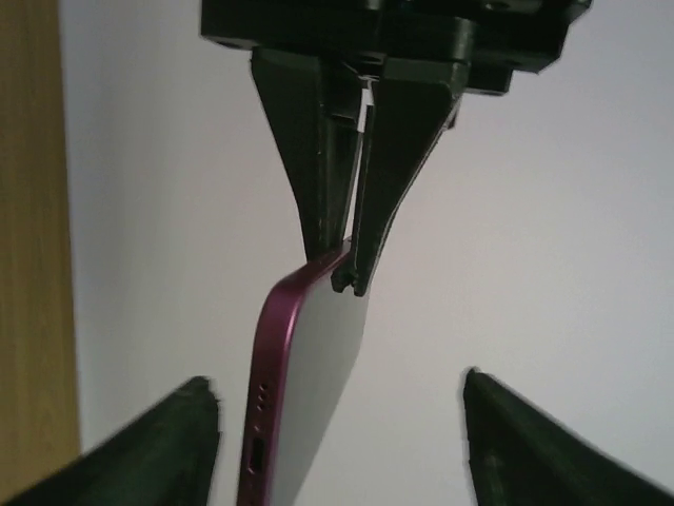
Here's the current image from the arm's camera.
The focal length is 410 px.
Query: I want to know how far the point at (333, 27) is from the point at (88, 50). In centimetres, please. Round it. Answer in a sentence.
Result: It comes to 61 cm.
Query: Which is nearer in depth, the point at (333, 27) or the point at (609, 337)? Answer in a sentence.
Result: The point at (333, 27) sits closer.
Query: Distance of the point at (646, 110) from the lens in centimetres? Round it. Tell me briefly.
Result: Maybe 52 cm.
Query: I'm wondering how far the point at (250, 306) is from the point at (646, 110). In centimetres, please. Round it. Tell me briefly.
Result: 58 cm or so.
Query: From the viewpoint of this shot, is the point at (396, 423) under 100 cm away? Answer yes or no.
Result: yes
Query: I'd like the distance from the camera to the point at (88, 50). In centimetres, please. Round it. Answer in a sentence.
Result: The point at (88, 50) sits about 55 cm away.
Query: I'd like to know the distance between the point at (458, 463) and the point at (396, 423). In centimetres, please. Round it. Answer in a sentence.
Result: My estimate is 10 cm.
